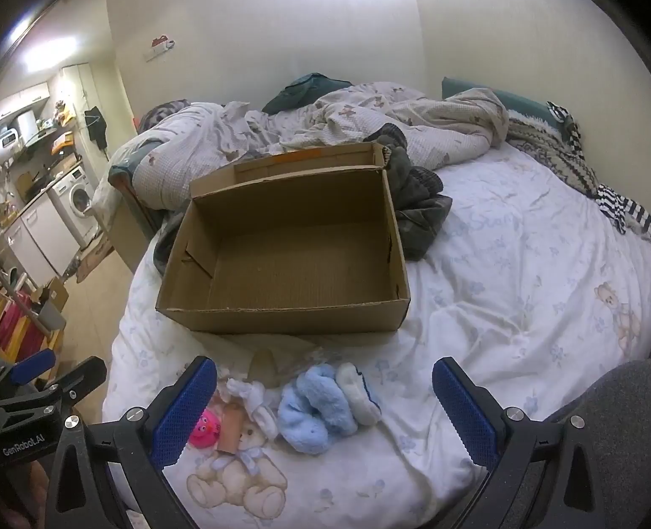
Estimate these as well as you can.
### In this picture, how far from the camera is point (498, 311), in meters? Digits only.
0.285

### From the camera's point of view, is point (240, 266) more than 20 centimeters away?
yes

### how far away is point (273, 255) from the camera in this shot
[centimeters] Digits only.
40.2

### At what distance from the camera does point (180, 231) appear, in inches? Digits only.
12.7

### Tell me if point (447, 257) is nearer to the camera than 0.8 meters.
yes

